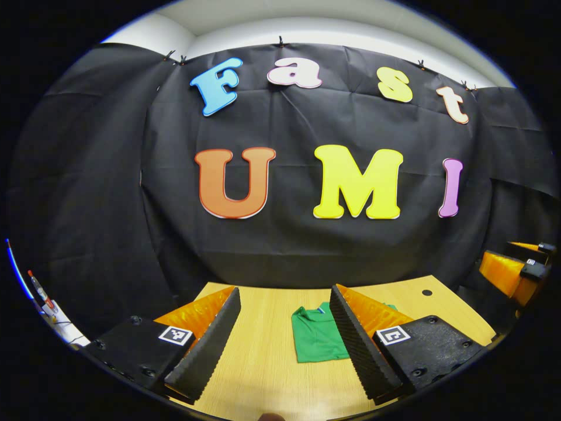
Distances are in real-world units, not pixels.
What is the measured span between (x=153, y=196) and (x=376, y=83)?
1.10 meters

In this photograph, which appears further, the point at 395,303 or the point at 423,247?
the point at 423,247

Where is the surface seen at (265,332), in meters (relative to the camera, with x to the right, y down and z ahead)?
(-0.054, 0.442, 0.479)

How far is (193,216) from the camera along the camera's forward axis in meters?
0.69

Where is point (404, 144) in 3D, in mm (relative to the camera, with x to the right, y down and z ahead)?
(503, -310, 597)

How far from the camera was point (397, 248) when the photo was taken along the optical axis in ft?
2.15

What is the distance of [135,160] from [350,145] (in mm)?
851

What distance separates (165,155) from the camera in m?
0.63

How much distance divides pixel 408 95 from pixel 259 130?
0.73 metres

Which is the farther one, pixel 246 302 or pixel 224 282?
pixel 224 282

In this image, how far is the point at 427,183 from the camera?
1.994 ft

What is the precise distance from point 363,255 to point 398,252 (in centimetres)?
16.6

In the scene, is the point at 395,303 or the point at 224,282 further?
the point at 224,282

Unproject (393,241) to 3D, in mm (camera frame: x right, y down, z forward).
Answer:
(460, 141, 654)

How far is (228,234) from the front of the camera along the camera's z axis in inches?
27.77

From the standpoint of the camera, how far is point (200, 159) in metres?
0.67

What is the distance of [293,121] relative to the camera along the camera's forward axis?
63.7cm

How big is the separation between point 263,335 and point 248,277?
31.6cm

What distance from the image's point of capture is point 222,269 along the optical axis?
2.411 feet

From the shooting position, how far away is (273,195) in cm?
67.8

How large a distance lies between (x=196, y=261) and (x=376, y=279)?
80.1cm
